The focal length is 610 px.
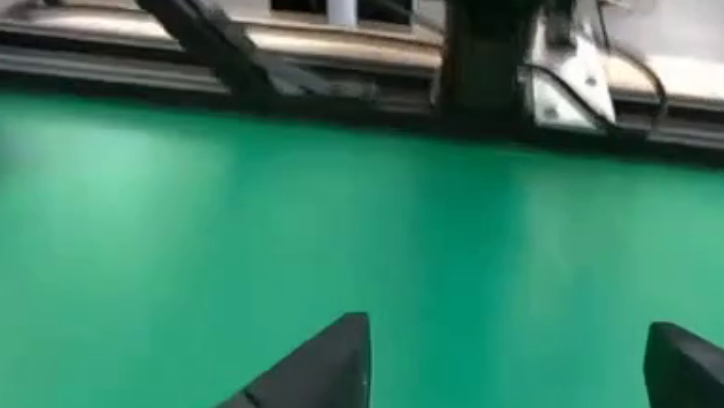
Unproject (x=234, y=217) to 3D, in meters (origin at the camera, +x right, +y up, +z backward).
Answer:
(-0.062, -0.007, -0.313)

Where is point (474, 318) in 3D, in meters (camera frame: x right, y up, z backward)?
(0.049, -0.050, -0.258)

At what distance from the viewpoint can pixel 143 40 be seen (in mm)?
433

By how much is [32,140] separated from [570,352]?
12.24 inches

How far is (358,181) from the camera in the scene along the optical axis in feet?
1.117

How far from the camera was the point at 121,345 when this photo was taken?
0.821 feet

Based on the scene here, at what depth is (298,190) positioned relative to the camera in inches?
13.06

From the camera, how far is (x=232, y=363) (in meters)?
0.241

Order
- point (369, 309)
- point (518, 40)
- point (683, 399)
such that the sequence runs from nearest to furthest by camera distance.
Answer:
1. point (683, 399)
2. point (369, 309)
3. point (518, 40)

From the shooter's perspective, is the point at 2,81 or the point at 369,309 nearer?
the point at 369,309

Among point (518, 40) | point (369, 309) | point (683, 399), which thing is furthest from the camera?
point (518, 40)

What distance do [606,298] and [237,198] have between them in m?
0.191

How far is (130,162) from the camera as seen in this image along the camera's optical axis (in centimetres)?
35.1

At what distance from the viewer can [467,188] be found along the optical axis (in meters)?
0.337

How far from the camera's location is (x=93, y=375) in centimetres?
23.9

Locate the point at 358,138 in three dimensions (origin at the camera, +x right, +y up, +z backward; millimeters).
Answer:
(-1, 39, -375)

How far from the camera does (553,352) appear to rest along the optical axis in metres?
0.243

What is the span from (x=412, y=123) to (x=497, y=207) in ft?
0.286

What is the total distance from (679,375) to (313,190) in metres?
0.262

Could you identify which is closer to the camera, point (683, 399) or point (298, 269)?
point (683, 399)

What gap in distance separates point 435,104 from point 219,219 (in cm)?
15.3

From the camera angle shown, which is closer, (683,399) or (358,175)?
(683,399)

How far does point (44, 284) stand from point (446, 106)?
23.4 cm
